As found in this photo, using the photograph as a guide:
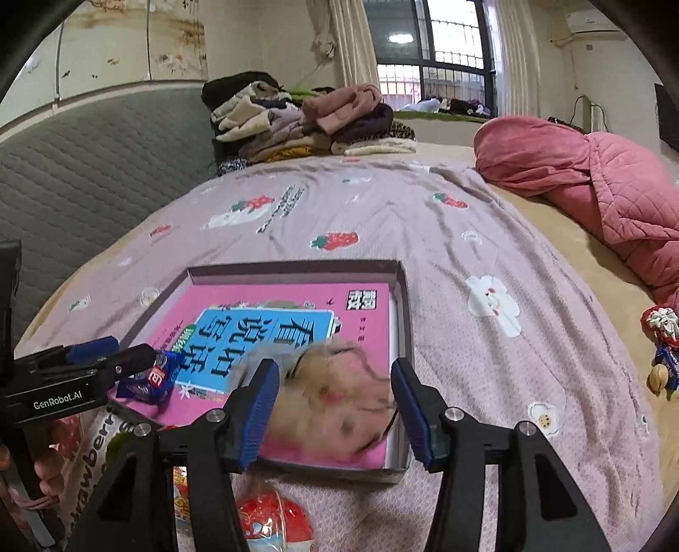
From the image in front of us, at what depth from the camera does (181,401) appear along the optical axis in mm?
193

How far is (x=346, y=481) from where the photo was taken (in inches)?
5.48

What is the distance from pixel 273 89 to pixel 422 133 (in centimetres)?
177.7

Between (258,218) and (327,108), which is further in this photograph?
(327,108)

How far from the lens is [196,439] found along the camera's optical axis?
61 mm

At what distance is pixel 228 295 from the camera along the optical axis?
318 mm

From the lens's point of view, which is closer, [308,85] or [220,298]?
[220,298]

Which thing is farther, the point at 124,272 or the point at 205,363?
the point at 124,272

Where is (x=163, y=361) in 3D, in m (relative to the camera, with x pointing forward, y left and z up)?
(0.202, 0.164, -0.060)

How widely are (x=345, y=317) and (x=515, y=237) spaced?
1.053 feet

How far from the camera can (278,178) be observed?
73.3 cm

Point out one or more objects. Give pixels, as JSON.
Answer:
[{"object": "blurred scrunchie", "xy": [335, 391]}]

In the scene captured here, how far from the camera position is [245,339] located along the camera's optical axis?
250 millimetres

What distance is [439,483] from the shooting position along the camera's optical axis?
0.128 m

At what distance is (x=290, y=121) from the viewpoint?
3.507ft

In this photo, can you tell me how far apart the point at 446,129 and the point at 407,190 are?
2.376m

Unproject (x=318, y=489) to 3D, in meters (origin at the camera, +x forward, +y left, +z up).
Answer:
(0.136, 0.012, -0.125)

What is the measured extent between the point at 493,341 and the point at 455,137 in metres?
2.792
